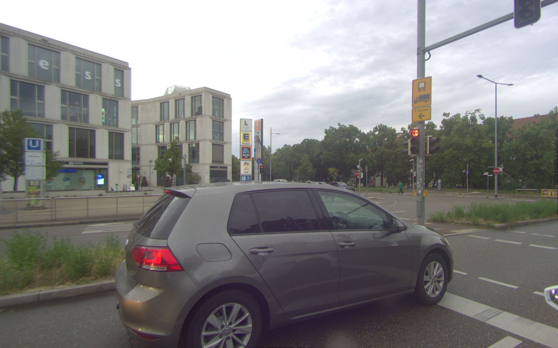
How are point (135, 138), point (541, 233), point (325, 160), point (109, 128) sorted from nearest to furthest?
point (541, 233)
point (109, 128)
point (135, 138)
point (325, 160)

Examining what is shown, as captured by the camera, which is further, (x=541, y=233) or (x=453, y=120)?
(x=453, y=120)

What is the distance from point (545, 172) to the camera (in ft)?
150

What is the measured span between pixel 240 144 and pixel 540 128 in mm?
42147

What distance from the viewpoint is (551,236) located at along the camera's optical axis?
793 centimetres

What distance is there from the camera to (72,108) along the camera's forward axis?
41.2 meters

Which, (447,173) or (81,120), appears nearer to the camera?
(81,120)

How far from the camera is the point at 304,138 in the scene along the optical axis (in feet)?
245

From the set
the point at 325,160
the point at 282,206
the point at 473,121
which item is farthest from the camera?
the point at 325,160

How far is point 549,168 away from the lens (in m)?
42.0

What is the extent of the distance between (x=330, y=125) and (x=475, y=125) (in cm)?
2704

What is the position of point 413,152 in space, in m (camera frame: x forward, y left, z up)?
(65.33, -30.36, 5.27)

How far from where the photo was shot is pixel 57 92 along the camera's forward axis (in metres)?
31.7

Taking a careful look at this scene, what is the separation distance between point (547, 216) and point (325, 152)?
49.1 m

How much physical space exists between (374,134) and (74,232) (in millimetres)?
70876

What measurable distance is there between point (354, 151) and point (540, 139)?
30.0 m

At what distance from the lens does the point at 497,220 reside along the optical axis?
1015 cm

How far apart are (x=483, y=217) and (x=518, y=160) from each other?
43549mm

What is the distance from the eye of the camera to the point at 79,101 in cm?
3377

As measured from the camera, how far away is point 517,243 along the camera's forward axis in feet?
23.0

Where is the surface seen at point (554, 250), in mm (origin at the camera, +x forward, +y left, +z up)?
(6219, -5953, -1560)

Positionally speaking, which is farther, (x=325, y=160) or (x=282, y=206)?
(x=325, y=160)

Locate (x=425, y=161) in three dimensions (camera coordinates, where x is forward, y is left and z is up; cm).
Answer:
(5271, -2655, 251)
